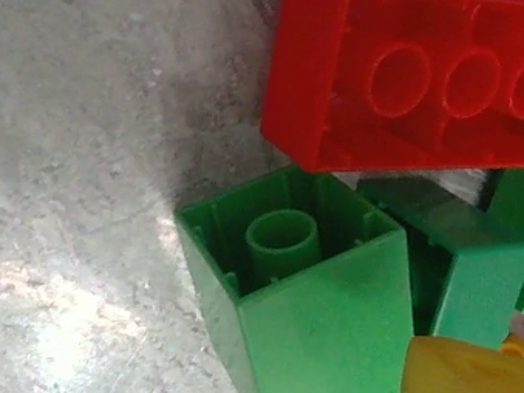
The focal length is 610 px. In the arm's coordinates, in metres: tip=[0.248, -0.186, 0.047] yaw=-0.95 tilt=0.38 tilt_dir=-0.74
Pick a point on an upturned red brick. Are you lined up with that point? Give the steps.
Upturned red brick: pixel (439, 87)
Going straight down, the gripper lands at: (130, 262)
Offset right in the image ≈ 0.051 m
Offset up in the image ≈ 0.036 m
Image right, in the arm's axes = (cos(yaw), sin(yaw)) = (cos(-0.95), sin(-0.95)) = (0.582, -0.813)
Image up, in the arm's axes = (-sin(yaw), cos(yaw)) = (0.813, 0.582)
Move = offset right · image right + offset up · image up = 0.051 · (0.582, -0.813) + 0.036 · (0.813, 0.582) = (0.059, -0.021) m
New position = tip + move = (0.248, -0.186) + (0.059, -0.021) = (0.307, -0.207) m
Distance to move = √(0.059² + (-0.021)²) = 0.063 m
Lined up (within 0.02 m)? 0.063 ≥ 0.02, so no
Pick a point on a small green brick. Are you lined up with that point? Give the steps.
Small green brick: pixel (308, 300)
Going straight down, the gripper lands at: (130, 262)
Offset right in the image ≈ 0.021 m
Offset up in the image ≈ 0.006 m, after correcting for the viewing angle (in raw pixels, the point is below the landing spot)
Image right, in the arm's axes = (cos(yaw), sin(yaw)) = (cos(-0.95), sin(-0.95)) = (0.582, -0.813)
Image up, in the arm's axes = (-sin(yaw), cos(yaw)) = (0.813, 0.582)
Move = offset right · image right + offset up · image up = 0.021 · (0.582, -0.813) + 0.006 · (0.813, 0.582) = (0.017, -0.014) m
New position = tip + move = (0.248, -0.186) + (0.017, -0.014) = (0.265, -0.200) m
Distance to move = √(0.017² + (-0.014)²) = 0.022 m
Lined up (within 0.02 m)? 0.022 ≥ 0.02, so no
